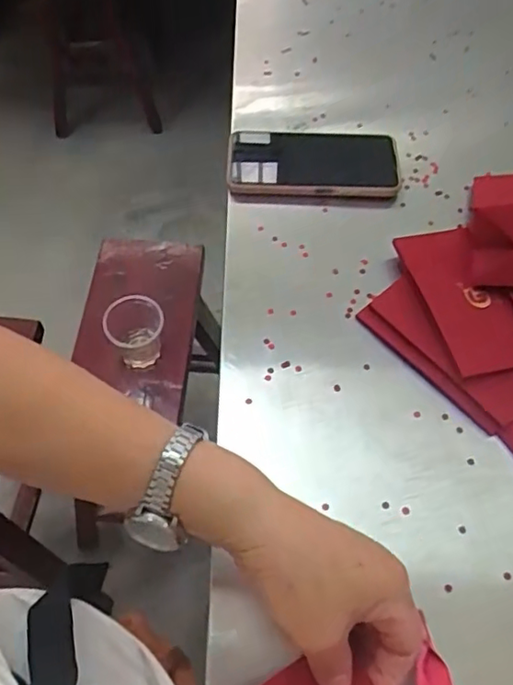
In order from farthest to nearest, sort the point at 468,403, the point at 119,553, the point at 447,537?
the point at 119,553 → the point at 468,403 → the point at 447,537

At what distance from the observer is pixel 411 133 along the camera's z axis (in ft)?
1.97

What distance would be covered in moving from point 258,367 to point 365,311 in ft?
0.34

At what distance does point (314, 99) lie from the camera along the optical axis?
64.0 cm

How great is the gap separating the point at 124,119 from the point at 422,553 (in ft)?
5.49

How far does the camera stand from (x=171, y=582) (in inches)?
45.06

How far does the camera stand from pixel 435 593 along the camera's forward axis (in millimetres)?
392

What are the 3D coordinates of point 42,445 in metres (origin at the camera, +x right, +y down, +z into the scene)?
(-0.107, 0.051, 0.295)

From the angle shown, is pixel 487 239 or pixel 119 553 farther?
pixel 119 553

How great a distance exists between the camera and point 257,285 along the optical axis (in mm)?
502

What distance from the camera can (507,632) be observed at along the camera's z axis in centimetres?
38.0

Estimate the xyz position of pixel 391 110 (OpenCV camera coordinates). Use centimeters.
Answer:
(14.4, -24.7, 62.2)

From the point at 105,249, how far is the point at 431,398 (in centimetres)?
58.8

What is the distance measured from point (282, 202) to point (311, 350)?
0.515ft

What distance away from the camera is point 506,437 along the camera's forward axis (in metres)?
0.44

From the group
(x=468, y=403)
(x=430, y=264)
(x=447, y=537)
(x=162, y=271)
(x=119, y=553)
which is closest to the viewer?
(x=447, y=537)

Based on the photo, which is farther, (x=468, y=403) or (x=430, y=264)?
(x=430, y=264)

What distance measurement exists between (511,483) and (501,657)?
0.12m

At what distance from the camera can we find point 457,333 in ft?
1.55

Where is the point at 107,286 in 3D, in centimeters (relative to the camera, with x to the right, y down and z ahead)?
(-21.4, -8.0, 83.9)

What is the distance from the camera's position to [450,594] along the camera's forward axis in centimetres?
39.2

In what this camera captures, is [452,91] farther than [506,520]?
Yes

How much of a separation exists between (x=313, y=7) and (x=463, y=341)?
0.50 metres
